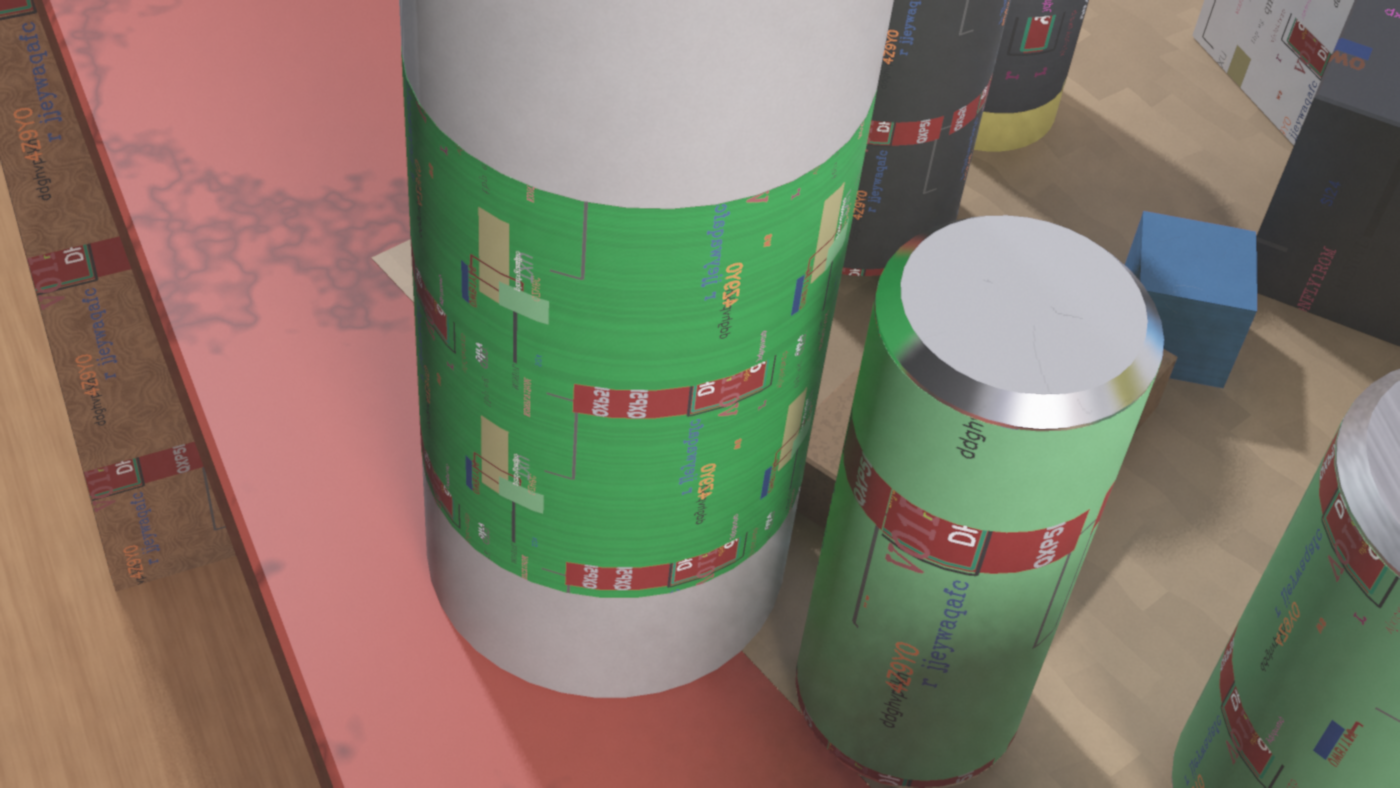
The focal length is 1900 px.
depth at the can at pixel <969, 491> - 345 millimetres
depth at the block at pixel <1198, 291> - 498 millimetres
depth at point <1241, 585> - 474 millimetres
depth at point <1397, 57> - 505 millimetres
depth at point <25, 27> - 1068 millimetres
